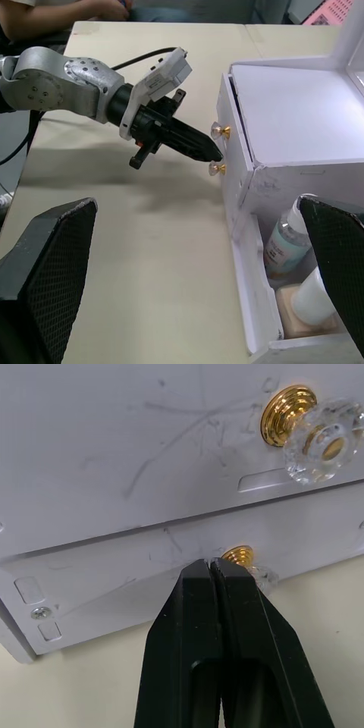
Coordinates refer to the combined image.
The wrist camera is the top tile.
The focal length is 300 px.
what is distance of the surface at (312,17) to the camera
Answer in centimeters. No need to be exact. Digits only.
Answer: 119
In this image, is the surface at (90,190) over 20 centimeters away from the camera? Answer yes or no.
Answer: yes
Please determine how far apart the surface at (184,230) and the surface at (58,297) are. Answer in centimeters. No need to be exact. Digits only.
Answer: 24
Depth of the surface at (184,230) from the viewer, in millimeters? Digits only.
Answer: 308
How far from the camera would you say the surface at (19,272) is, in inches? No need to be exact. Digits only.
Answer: 2
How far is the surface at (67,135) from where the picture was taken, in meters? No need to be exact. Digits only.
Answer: 0.40
